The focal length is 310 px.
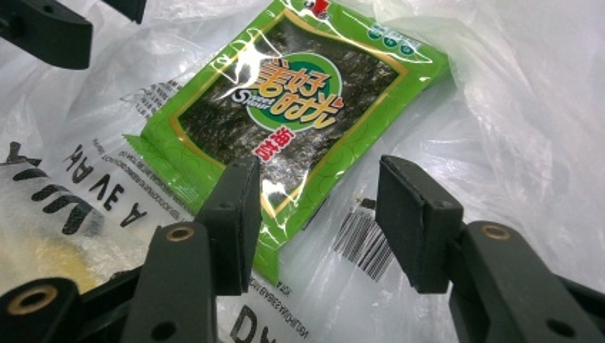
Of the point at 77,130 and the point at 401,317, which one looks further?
the point at 77,130

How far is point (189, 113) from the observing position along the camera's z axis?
0.167 meters

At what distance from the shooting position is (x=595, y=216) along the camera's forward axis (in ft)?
0.403

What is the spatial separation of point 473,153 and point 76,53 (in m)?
0.170

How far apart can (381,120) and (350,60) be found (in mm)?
40

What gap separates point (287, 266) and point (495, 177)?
0.330 feet

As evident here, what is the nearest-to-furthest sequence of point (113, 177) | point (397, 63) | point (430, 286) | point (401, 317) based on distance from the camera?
point (430, 286)
point (401, 317)
point (397, 63)
point (113, 177)

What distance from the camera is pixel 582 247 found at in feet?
0.389

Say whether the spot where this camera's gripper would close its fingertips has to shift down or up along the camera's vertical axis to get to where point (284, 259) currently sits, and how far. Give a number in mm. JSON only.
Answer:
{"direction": "down", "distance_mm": 33}

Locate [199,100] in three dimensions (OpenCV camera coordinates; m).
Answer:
(-0.056, -0.038, 0.169)

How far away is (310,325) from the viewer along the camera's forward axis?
0.125m

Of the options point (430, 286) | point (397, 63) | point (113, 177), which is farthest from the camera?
point (113, 177)

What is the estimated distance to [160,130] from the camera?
16.5cm

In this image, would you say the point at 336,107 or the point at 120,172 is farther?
the point at 120,172

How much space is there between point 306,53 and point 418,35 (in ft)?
0.223

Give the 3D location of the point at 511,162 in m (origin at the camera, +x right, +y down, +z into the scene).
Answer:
(0.094, -0.004, 0.138)

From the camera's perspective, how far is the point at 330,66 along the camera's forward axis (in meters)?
0.160

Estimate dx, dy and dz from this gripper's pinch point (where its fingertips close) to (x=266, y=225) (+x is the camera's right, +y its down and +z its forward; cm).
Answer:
(-2.4, 1.6, 1.9)

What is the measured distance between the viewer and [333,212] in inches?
5.73

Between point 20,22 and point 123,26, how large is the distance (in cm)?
14.4

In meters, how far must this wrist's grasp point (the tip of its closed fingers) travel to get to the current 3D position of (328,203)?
0.037

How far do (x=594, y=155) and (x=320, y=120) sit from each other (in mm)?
120

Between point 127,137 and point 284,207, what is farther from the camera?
point 127,137

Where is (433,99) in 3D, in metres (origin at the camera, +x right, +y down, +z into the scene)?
(0.068, -0.037, 0.161)

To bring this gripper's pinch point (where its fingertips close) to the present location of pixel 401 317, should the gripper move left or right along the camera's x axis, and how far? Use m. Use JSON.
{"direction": "right", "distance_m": 0.030}

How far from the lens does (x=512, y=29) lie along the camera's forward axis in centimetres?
17.0

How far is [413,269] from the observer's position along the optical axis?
0.252 feet
